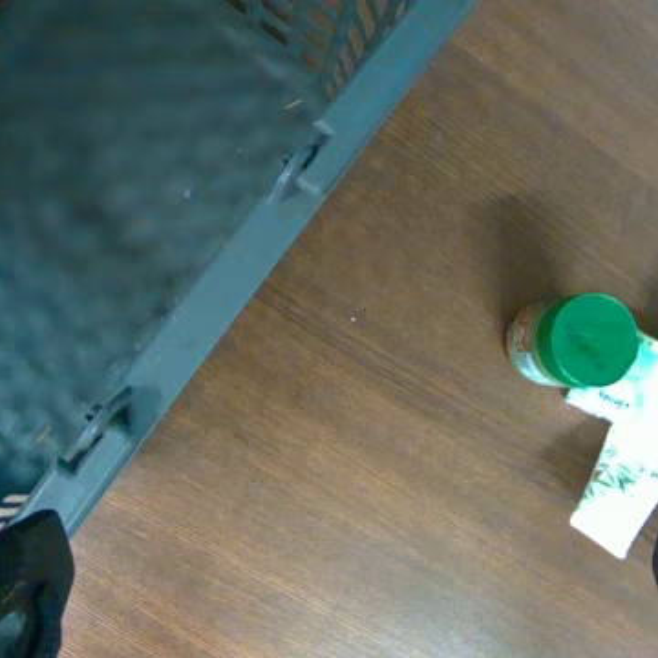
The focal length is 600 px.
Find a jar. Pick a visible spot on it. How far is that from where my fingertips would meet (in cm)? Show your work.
Where the fingertips would meet: at (361, 540), depth ≈ 9.5 cm
Jar: at (574, 339), depth ≈ 40.5 cm
Forward = object depth - fingertip depth = 40.5 - 9.5 = 31.0 cm
Right of the fingertips ≈ 14.2 cm
Down from the fingertips ≈ -2.8 cm
Straight-line distance = √(forward² + right² + down²) = √(31.0² + 14.2² + (-2.8)²) = 34.2 cm
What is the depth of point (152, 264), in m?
0.42
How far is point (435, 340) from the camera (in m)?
0.47
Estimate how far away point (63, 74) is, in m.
0.41
